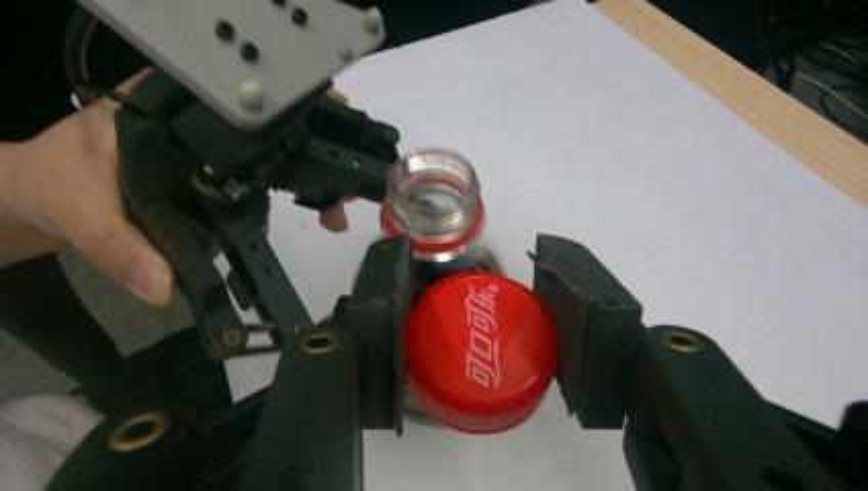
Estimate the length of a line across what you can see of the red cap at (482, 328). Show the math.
Real size ≈ 3.0 cm
Opposite edges: (482, 273), (482, 432)
Size in the image = 432 - 273 = 159 px
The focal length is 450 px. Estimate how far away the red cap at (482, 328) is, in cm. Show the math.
Depth = focal length · real size / size in the image = 450 · 3.0 / 159 = 8.5 cm
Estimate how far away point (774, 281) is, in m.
0.321
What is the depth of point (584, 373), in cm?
7.7
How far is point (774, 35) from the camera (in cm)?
133.5
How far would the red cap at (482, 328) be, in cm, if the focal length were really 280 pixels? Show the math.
Depth = focal length · real size / size in the image = 280 · 3.0 / 159 = 5.3 cm
